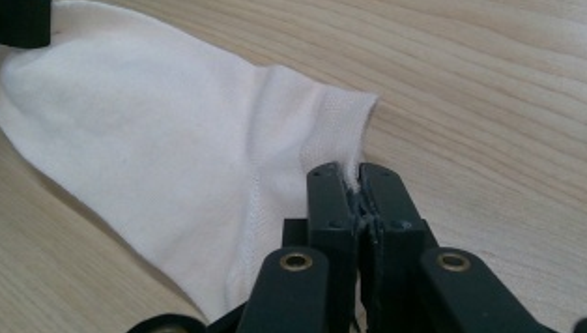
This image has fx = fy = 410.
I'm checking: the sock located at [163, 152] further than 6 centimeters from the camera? yes
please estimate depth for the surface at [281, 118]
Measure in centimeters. Estimated at 13.7 centimeters.
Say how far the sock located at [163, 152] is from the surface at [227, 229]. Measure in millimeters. Looks like 43 millimeters.
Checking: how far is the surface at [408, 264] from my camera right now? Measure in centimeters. 7.4 centimeters or so.
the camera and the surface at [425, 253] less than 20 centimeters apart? yes
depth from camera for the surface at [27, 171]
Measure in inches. Looks like 7.4 inches.
